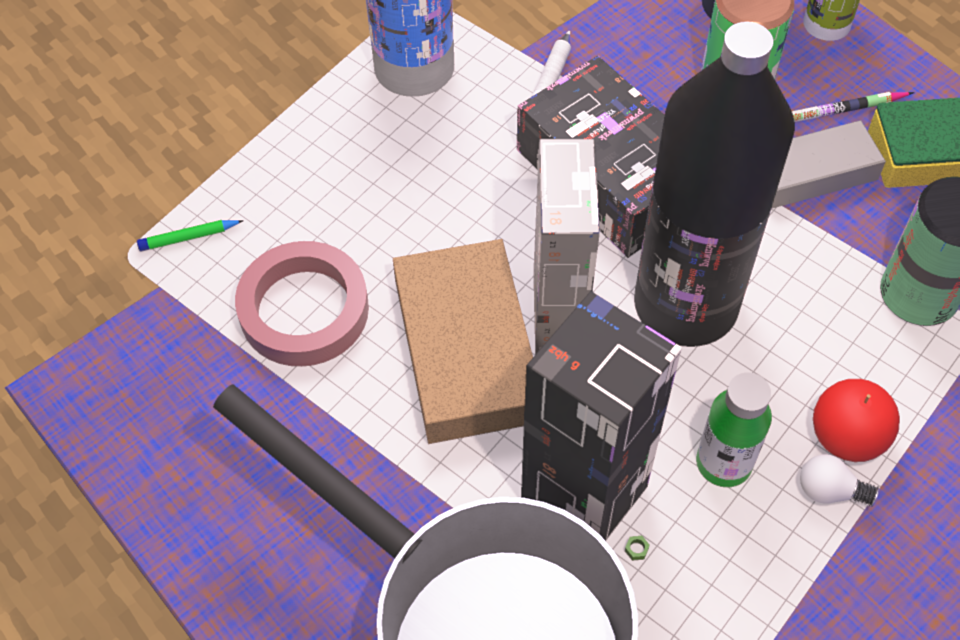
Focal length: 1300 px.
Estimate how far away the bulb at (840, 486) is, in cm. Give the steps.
Physical span ≈ 5.8 cm
Opposite edges: (803, 468), (873, 503)
Apparent span = √((873 − 803)² + (503 − 468)²) = 78 px
Distance = focal length × physical span ÷ apparent span = 1300 × 5.8 ÷ 78 = 96.7 cm
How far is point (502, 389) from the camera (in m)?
1.000
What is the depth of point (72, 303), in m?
1.972
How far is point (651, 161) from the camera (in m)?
1.080
